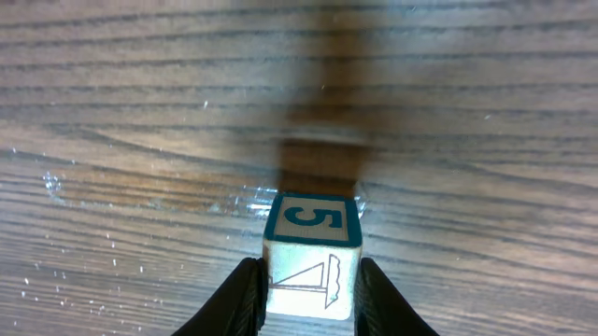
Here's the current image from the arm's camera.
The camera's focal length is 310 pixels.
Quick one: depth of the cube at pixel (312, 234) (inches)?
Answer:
3.6 inches
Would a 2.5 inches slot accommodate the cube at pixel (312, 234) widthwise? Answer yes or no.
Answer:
yes
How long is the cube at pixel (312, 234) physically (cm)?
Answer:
4.0 centimetres
